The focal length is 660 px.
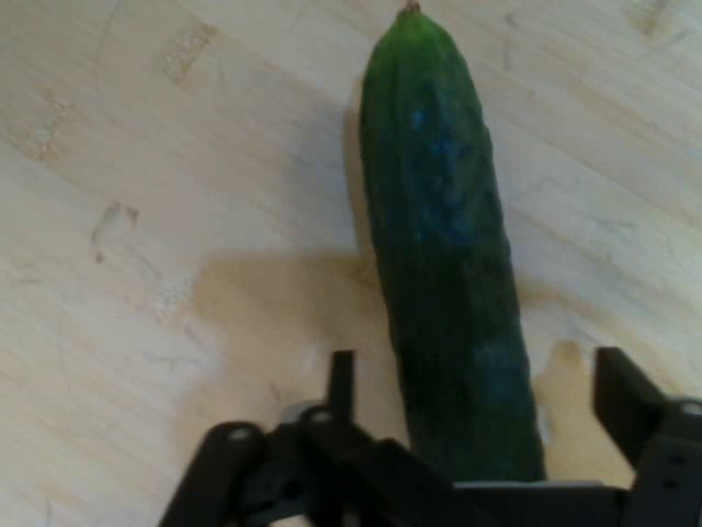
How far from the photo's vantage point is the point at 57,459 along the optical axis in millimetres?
231

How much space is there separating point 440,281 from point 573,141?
77 mm

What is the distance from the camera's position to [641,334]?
0.21 meters

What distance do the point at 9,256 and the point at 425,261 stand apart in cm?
14.9

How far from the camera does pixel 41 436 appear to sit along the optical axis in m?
0.23

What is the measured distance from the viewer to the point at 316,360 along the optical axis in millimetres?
225

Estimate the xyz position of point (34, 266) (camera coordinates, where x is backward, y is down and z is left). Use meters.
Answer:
(-0.230, 0.001, 0.109)

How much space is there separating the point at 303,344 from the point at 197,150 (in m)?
0.08

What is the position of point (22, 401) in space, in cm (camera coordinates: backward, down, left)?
(-23.4, 4.8, 11.5)

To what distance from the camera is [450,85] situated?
18.1cm

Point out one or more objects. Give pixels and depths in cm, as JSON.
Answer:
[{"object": "cucumber", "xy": [449, 273], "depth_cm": 18.0}]

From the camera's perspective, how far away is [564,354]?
216mm

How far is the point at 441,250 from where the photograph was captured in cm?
18.0

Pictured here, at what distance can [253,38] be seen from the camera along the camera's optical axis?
0.761 feet

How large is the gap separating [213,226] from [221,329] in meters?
0.04
